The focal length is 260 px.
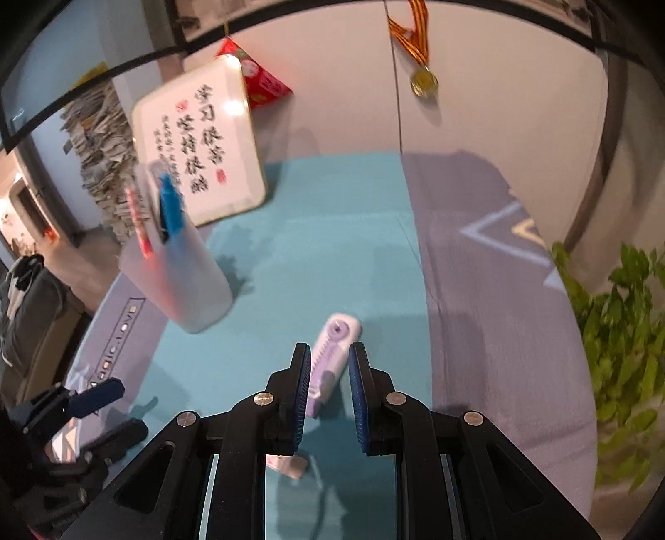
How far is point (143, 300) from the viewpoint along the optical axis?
0.258 metres

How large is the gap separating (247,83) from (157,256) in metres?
0.451

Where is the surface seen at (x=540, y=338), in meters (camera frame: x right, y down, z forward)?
(0.170, 0.044, 0.152)

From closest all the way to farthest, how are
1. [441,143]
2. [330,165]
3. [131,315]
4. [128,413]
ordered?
[128,413] → [131,315] → [330,165] → [441,143]

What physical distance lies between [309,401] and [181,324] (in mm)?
142

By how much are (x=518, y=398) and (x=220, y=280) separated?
25.9cm

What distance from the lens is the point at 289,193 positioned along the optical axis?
33.8cm

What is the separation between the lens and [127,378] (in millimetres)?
189

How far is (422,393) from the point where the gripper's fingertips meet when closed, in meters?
0.075

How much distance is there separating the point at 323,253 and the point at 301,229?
0.051 meters

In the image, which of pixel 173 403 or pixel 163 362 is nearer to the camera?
pixel 173 403

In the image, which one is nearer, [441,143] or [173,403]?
[173,403]

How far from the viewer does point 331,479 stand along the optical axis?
125mm

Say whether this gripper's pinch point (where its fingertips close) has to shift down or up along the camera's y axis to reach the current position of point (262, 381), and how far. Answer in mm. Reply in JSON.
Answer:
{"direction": "down", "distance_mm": 36}

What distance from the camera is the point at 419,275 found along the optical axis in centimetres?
21.5

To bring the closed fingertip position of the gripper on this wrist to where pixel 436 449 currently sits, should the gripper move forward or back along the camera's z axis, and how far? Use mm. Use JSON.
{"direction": "back", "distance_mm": 75}

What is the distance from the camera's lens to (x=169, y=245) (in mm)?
153

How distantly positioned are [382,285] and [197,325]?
17.0cm

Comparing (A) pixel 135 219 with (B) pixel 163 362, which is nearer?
(A) pixel 135 219

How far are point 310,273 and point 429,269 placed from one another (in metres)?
0.109

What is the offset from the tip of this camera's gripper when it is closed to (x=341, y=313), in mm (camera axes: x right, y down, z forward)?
(8, -12, 76)

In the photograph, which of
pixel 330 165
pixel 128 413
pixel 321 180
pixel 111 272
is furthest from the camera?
pixel 111 272

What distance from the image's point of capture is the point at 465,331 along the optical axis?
0.571ft

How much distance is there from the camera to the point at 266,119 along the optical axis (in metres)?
0.522

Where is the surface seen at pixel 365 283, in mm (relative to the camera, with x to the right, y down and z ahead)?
(30, 0, 219)

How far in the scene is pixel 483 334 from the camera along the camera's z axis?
169mm

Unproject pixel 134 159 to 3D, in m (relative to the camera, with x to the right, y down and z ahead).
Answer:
(-0.786, -0.498, 0.714)
